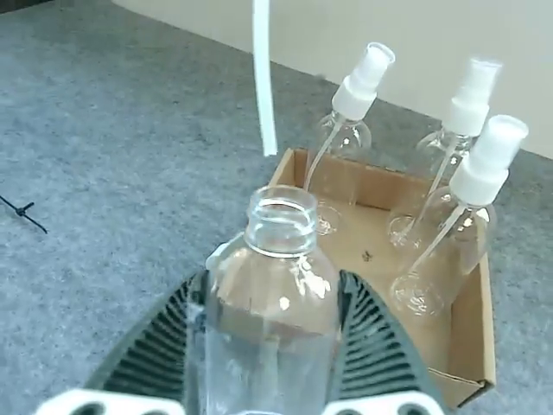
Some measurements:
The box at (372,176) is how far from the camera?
The box at (372,176) sits about 319 millimeters away.
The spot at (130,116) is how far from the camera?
The spot at (130,116) sits about 409 millimeters away.
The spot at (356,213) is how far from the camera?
The spot at (356,213) sits about 330 millimeters away.
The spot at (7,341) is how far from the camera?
The spot at (7,341) sits about 234 millimeters away.
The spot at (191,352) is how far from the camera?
The spot at (191,352) sits about 93 millimeters away.
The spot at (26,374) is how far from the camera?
The spot at (26,374) sits about 222 millimeters away.
